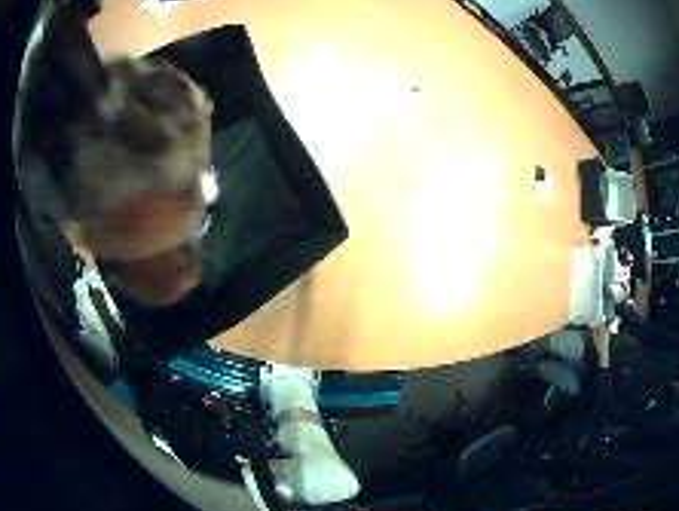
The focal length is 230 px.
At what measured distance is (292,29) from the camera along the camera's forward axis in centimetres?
41.5

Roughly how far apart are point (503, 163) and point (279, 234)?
0.75 m

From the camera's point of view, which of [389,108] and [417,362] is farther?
[417,362]

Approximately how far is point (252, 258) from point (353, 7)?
73.8 centimetres

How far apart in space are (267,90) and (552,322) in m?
1.29

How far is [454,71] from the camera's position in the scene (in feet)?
1.73

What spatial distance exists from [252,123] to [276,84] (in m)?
0.11

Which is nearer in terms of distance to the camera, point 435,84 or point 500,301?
point 435,84

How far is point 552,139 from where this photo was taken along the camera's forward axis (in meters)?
0.70

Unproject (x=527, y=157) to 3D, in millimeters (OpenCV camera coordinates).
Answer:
(755, -349, 653)

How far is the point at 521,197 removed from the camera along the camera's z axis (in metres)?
0.66

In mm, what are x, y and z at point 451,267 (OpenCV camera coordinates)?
(301, 50, 607)

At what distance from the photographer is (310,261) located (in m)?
0.24

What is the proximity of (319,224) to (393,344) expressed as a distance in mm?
359

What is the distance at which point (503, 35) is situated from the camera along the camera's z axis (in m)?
1.23

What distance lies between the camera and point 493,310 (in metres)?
0.67

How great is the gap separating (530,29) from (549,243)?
2.29m

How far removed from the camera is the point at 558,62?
115.4 centimetres

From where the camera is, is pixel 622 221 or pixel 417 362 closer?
pixel 417 362

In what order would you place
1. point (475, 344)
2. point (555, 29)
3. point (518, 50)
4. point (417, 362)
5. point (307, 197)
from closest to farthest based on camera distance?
point (307, 197), point (417, 362), point (475, 344), point (555, 29), point (518, 50)

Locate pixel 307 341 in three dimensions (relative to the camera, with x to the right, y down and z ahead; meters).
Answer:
(-0.078, 0.191, 0.542)

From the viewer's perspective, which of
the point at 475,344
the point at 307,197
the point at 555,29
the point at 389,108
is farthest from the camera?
the point at 555,29

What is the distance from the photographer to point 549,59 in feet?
3.26
